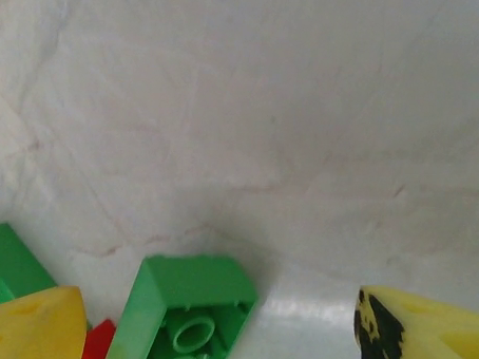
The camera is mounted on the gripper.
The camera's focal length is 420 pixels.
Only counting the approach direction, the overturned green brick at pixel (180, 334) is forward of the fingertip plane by 2 cm.
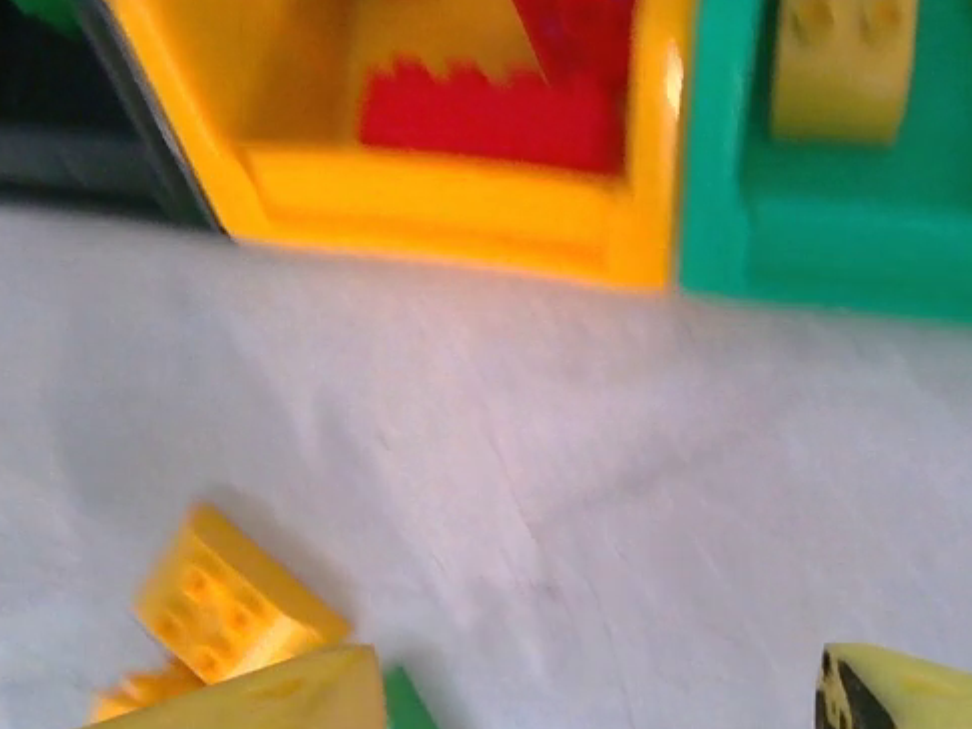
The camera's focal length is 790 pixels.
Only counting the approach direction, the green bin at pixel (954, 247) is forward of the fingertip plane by 9 cm.
